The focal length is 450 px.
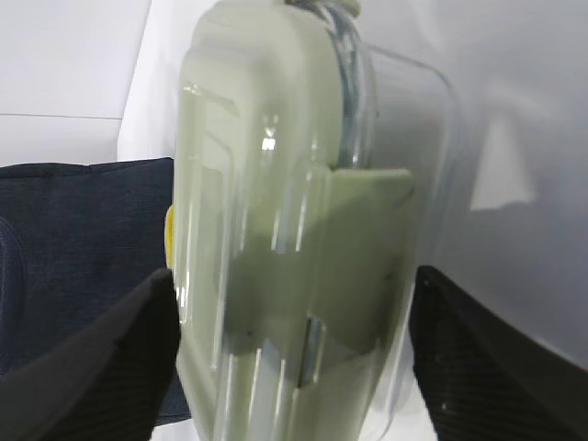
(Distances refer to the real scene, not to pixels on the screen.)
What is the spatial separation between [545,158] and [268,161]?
63mm

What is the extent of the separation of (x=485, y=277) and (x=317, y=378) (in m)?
0.054

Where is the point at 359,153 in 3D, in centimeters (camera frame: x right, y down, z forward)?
(1.2, -0.9, 8.5)

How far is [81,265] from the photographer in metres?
0.349

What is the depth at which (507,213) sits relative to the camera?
0.365ft

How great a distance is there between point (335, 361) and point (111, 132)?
91.0cm

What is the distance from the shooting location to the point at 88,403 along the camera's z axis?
0.071 meters

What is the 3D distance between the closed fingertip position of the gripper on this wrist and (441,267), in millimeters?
45

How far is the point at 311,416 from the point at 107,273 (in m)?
0.305

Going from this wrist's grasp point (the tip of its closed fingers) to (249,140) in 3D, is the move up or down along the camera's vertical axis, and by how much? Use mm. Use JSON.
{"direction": "up", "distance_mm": 39}

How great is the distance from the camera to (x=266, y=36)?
0.095 m

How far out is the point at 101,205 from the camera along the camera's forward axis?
386mm

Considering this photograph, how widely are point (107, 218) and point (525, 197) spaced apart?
1.139 feet

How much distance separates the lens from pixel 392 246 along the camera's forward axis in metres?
0.095

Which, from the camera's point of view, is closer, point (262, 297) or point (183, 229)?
point (262, 297)

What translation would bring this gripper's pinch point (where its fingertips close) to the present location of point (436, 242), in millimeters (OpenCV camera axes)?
(42, -14, 10)

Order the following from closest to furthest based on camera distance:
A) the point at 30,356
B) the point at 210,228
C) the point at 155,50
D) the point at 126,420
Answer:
1. the point at 126,420
2. the point at 210,228
3. the point at 30,356
4. the point at 155,50

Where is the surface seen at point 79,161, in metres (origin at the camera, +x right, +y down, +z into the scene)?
(-0.488, -0.096, 1.021)

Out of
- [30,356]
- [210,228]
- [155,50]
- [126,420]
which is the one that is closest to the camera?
[126,420]

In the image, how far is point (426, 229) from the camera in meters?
0.133

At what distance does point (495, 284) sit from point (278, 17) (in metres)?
0.083

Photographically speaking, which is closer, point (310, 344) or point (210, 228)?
point (310, 344)

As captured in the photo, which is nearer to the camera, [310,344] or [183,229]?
[310,344]

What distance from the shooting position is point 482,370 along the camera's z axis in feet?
0.260

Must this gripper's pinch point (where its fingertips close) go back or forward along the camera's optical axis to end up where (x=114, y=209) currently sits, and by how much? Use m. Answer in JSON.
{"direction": "forward", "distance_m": 0.267}

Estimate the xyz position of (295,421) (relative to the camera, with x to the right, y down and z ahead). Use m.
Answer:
(0.000, 0.045, 0.094)

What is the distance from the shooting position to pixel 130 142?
2.489 feet
